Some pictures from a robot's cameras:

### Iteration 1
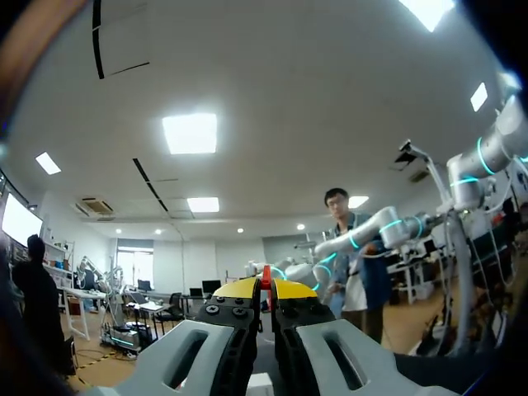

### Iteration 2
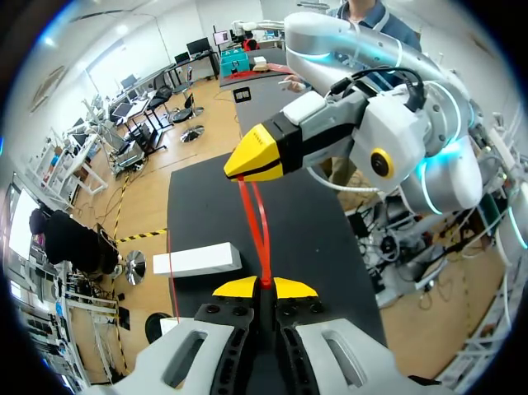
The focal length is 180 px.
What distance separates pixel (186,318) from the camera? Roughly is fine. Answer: 46 centimeters
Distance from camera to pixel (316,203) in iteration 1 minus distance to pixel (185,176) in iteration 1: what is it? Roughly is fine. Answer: 170 centimeters
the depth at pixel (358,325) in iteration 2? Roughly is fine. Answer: 40 centimeters
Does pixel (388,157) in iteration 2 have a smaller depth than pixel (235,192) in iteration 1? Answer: Yes
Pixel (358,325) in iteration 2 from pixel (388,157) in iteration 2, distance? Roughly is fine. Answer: 55 centimeters
